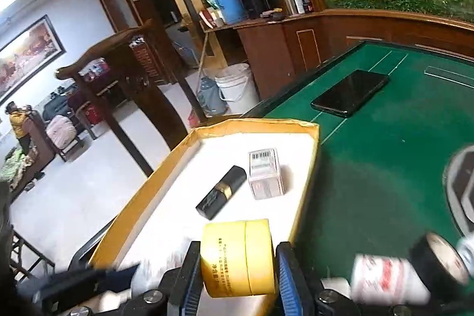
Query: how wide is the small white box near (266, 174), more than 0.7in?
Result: Yes
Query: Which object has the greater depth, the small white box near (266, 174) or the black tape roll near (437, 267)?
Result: The small white box
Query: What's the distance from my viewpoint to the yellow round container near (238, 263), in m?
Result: Roughly 0.107m
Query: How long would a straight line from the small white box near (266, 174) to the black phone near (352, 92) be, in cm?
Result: Roughly 24.0cm
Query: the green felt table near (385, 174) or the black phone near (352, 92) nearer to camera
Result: The green felt table
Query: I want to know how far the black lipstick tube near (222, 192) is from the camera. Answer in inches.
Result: Roughly 10.9in
